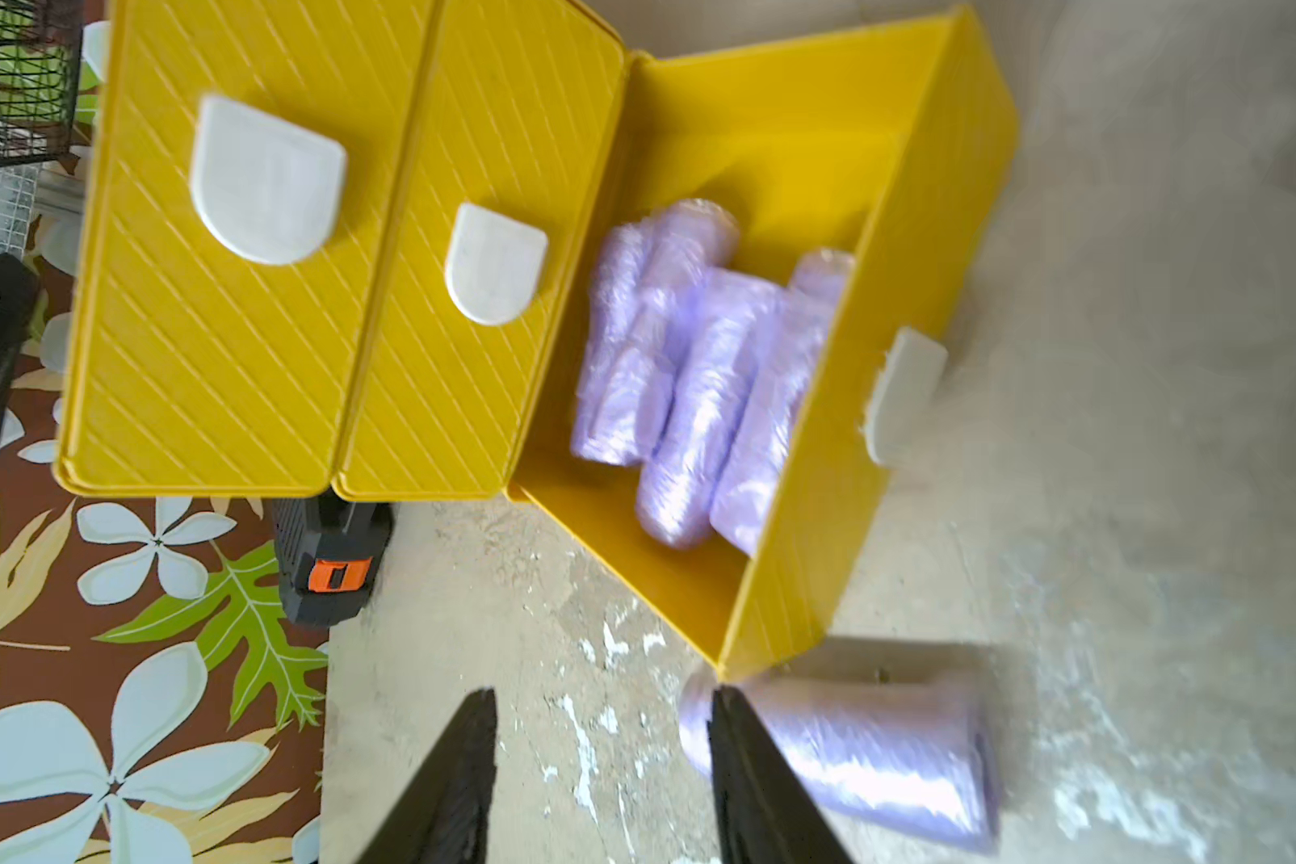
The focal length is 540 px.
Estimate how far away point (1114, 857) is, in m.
0.145
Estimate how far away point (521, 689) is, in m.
0.356
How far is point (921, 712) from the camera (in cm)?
16.1
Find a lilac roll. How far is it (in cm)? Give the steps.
Pixel: (679, 476)
Edges: (663, 542), (744, 275)
Apparent span = sqrt((744 - 663)**2 + (542 - 275)**2) = 279 px
Real span ~ 10.6 cm
Distance from the camera = focal length * real span / apparent span = 540 * 10.6 / 279 = 20.5 cm
